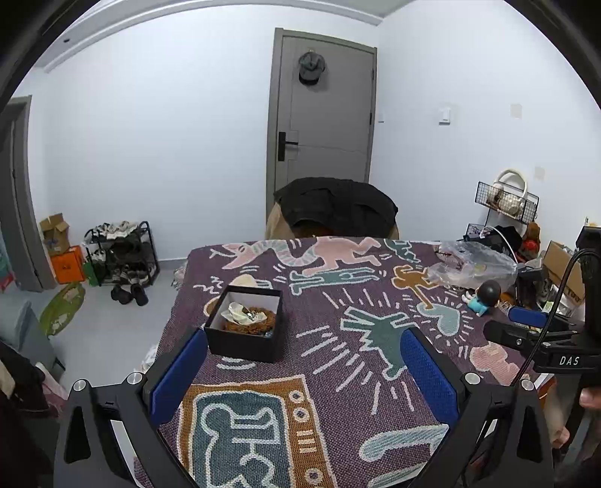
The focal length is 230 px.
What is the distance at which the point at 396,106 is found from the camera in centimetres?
133.2

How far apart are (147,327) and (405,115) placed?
2295 millimetres

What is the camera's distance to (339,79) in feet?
4.689

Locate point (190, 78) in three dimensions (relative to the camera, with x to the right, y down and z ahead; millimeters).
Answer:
(-836, -1365, 1169)

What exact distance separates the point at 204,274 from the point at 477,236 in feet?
2.738

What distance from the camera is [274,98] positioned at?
141.6 centimetres

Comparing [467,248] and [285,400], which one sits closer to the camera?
[285,400]

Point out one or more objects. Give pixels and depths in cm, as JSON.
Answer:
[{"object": "black open jewelry box", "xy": [246, 323], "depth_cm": 34.7}, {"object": "patterned purple tablecloth", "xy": [338, 375], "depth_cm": 31.4}, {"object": "shoe rack", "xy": [122, 253], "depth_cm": 147.5}]

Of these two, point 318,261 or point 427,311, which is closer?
point 427,311

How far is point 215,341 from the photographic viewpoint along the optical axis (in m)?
0.315

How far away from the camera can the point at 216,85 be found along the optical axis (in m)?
1.260

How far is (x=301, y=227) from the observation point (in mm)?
834

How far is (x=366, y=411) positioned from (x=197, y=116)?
1897mm

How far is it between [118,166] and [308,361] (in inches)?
79.29

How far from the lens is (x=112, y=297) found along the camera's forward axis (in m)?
1.389

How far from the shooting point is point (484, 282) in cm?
41.9

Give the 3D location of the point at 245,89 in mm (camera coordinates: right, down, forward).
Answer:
(-428, -1277, 1339)

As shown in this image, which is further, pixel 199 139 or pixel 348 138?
pixel 348 138
